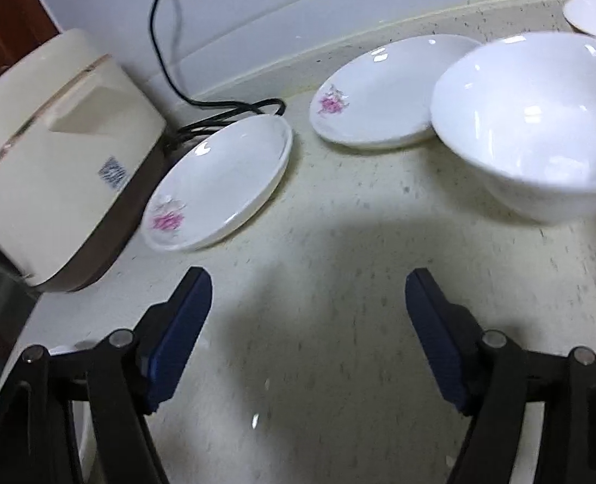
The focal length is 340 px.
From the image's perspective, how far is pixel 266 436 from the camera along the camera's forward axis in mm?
129

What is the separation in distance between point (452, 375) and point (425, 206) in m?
0.112

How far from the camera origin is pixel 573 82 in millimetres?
106

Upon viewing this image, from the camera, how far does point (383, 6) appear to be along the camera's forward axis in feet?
0.715

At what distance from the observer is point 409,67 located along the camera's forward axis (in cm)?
23.6

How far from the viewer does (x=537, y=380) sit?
0.060m

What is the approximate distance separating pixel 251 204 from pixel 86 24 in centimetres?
42.6

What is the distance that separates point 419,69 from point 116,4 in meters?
0.382

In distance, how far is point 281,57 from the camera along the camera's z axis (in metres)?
0.299

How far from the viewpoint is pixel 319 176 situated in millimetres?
226

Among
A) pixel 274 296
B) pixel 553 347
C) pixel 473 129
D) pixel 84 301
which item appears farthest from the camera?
pixel 84 301

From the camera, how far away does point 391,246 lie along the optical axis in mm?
163

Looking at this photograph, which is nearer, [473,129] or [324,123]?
[473,129]

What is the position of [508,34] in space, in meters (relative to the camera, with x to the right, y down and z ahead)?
(0.168, -0.157, 0.184)

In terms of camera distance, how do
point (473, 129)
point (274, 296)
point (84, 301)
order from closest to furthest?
point (473, 129)
point (274, 296)
point (84, 301)

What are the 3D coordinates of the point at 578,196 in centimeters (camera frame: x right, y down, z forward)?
(8.0, -0.9, 6.9)

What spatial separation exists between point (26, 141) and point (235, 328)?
235 millimetres

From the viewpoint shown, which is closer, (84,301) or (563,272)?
(563,272)

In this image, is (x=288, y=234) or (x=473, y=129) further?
(x=288, y=234)

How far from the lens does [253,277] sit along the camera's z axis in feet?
0.637

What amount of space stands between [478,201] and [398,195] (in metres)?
0.047

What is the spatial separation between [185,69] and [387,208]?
12.64 inches

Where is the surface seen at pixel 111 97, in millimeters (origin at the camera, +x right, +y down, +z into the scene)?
(-189, -137, 271)
